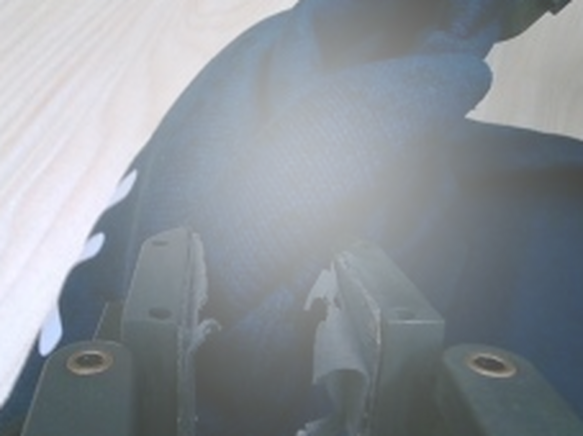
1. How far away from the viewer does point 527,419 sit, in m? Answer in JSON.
{"value_m": 0.064}
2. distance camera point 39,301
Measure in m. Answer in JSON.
{"value_m": 0.187}
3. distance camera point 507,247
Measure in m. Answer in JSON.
{"value_m": 0.230}
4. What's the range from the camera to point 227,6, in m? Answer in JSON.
{"value_m": 0.307}
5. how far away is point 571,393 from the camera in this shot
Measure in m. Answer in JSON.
{"value_m": 0.196}
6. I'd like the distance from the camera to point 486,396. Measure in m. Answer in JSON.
{"value_m": 0.067}
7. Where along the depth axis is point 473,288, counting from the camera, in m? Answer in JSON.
{"value_m": 0.218}
